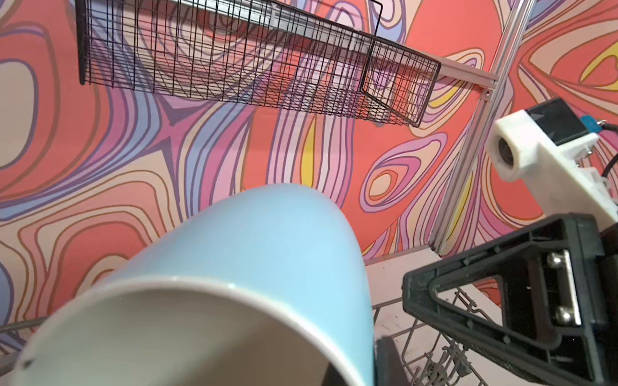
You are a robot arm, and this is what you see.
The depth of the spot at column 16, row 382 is 3.4 in.
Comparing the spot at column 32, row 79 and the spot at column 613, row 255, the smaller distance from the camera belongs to the spot at column 613, row 255.
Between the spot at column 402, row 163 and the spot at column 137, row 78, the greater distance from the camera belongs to the spot at column 402, row 163.
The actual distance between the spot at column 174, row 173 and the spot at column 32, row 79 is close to 6.9 in.
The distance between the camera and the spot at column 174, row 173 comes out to 20.0 in.
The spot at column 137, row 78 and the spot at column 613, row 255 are 19.4 in apart.
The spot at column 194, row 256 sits 3.2 in from the camera.
